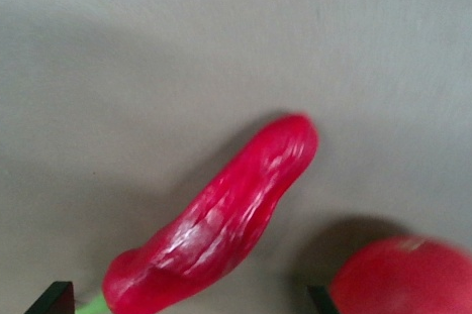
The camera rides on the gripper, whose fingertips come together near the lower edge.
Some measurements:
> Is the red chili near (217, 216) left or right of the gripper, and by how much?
right 1.2 centimetres
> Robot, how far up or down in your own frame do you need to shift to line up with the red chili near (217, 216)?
up 3.4 centimetres
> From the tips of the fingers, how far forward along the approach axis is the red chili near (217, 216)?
approx. 2.1 centimetres
